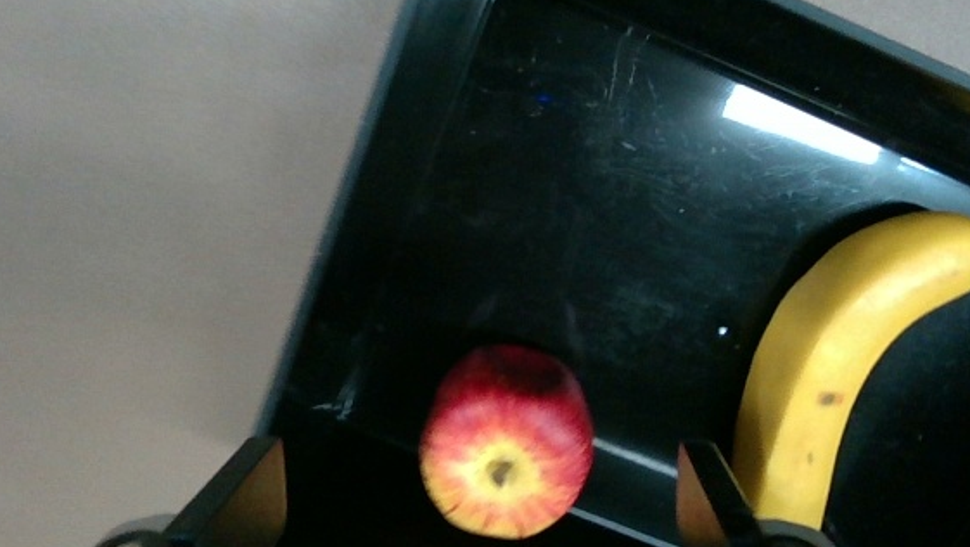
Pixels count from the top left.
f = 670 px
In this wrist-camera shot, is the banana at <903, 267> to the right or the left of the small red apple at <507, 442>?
Right
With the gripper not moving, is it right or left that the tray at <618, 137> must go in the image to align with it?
Left
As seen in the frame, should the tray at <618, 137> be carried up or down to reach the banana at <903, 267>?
Down
